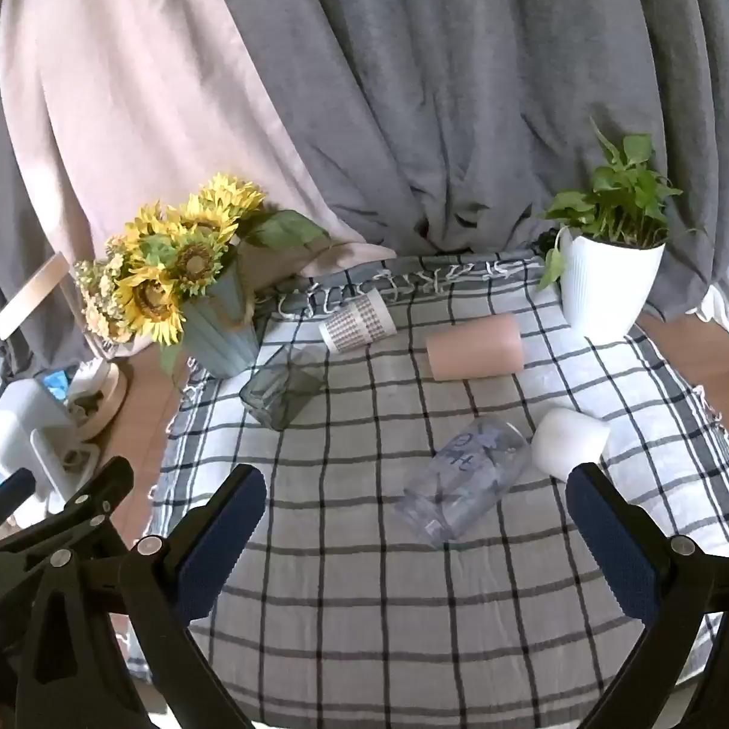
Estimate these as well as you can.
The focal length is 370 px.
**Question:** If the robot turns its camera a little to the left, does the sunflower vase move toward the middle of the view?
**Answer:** Yes

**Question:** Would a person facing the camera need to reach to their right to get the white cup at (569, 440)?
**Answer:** No

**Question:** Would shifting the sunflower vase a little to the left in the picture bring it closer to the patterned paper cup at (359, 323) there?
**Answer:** No

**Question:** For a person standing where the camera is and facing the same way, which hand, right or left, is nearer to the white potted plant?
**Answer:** Right

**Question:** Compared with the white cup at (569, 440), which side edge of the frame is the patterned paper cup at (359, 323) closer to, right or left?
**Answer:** Left

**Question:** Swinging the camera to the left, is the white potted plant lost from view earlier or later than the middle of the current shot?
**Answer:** Earlier

